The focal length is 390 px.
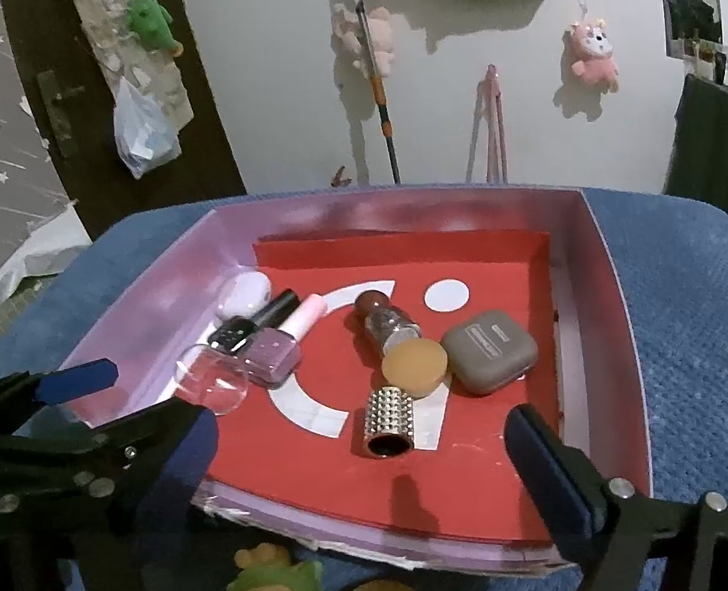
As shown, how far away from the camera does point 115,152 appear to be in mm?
887

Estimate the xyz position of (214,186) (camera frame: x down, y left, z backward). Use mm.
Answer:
(-432, 587, -1387)

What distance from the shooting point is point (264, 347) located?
24.6 cm

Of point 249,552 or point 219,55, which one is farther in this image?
point 219,55

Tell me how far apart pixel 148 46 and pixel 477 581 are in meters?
1.41

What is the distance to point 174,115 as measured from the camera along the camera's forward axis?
1094 millimetres

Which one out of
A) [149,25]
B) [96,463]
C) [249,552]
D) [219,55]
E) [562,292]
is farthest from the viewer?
[219,55]

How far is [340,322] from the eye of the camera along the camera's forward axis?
10.99 inches

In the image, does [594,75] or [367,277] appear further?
[594,75]

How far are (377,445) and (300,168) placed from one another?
147.6 cm

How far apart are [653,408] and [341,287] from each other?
24.4 cm

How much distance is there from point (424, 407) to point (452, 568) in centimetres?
10.4

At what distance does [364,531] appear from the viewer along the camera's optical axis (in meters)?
0.16

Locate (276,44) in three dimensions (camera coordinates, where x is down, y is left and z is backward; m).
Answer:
(-0.925, 0.317, -1.160)

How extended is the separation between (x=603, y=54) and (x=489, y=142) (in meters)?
0.55

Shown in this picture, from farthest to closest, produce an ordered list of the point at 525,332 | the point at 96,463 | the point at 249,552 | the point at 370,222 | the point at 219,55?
the point at 219,55, the point at 370,222, the point at 525,332, the point at 249,552, the point at 96,463

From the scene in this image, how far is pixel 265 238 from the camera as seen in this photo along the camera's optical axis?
0.34 meters

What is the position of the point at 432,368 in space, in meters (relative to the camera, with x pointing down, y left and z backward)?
(0.040, -0.038, -0.208)

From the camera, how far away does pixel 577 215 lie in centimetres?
22.9

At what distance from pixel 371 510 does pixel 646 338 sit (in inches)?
8.00

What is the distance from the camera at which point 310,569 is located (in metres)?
0.13

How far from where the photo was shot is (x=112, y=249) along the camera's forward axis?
526mm
